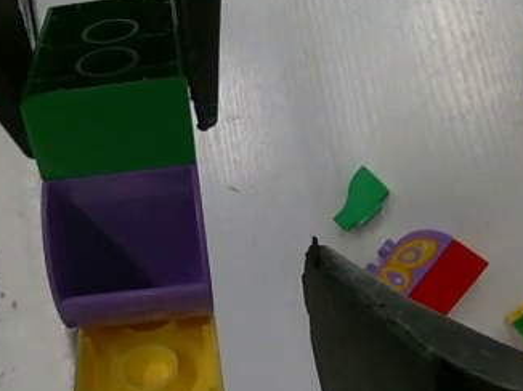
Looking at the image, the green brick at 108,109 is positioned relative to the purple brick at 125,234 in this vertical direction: up.
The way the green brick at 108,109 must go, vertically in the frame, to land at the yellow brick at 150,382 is down.
